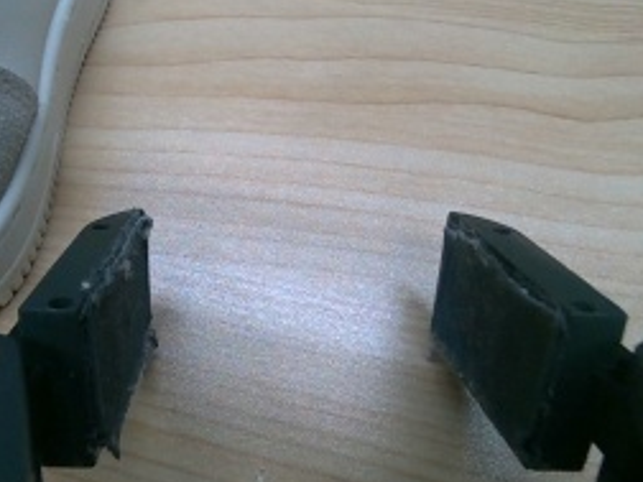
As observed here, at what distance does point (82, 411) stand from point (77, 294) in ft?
0.047

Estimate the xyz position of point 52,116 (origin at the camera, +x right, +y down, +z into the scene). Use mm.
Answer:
(-55, -26, 108)

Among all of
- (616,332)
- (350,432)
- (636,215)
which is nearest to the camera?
(616,332)

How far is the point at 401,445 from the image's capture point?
10.2cm

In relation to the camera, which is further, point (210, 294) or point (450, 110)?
point (450, 110)

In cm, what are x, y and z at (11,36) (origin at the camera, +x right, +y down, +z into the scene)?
(-5.4, -3.6, 9.1)

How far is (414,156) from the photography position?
0.434 feet

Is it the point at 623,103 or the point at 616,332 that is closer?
the point at 616,332

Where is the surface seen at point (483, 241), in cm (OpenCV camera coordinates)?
(2.4, 0.0, 8.6)

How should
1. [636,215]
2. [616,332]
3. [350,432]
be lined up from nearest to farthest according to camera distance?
[616,332] → [350,432] → [636,215]

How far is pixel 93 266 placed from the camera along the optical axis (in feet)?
0.232

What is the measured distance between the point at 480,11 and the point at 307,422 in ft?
0.400

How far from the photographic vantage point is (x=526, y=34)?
0.157 m

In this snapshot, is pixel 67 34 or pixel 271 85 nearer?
pixel 67 34

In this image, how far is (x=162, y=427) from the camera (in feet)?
0.318

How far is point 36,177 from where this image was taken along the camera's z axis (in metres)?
0.100

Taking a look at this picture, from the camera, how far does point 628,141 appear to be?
0.142 metres

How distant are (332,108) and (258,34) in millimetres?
31

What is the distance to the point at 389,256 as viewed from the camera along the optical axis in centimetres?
11.9

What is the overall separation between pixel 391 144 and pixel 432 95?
19 mm

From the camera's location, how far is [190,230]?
0.116m

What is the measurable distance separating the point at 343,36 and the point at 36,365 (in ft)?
0.385

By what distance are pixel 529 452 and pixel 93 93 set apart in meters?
0.118
